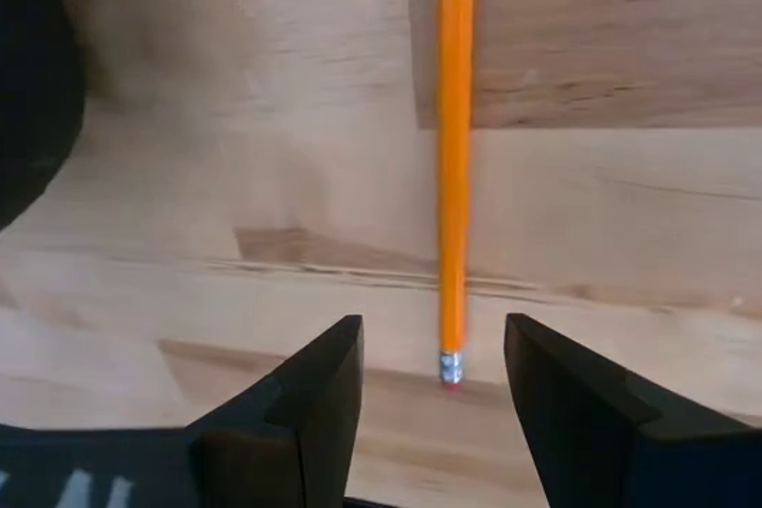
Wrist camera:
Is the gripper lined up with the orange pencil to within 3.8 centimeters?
No.

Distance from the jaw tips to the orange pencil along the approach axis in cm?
Approx. 1.3 centimeters.

